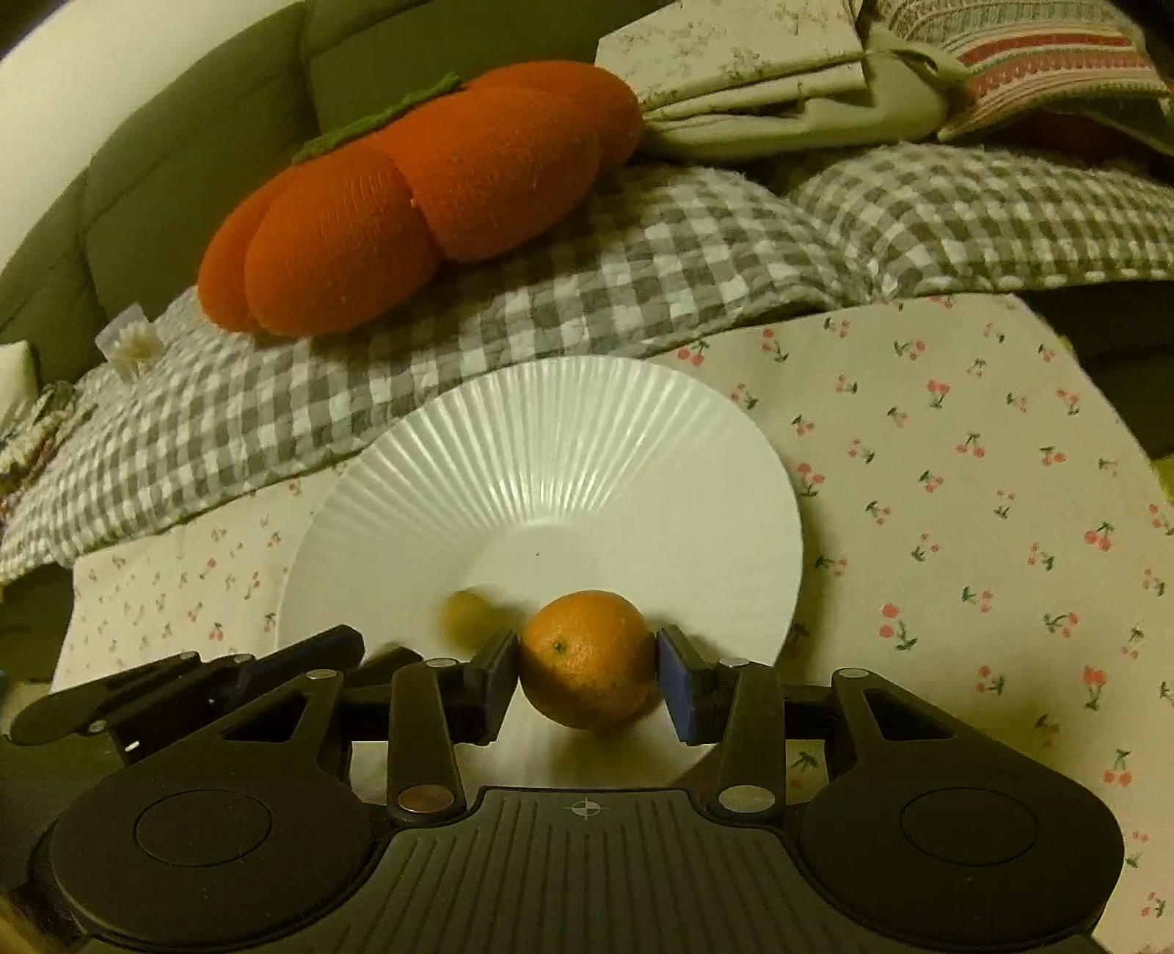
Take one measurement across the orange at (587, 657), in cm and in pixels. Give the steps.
True size ≈ 3.6 cm
Edge pixels: (587, 591), (587, 729)
Apparent size = 729 − 591 = 138 px
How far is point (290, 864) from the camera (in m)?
0.041
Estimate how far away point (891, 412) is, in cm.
23.1
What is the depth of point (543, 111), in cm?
25.6
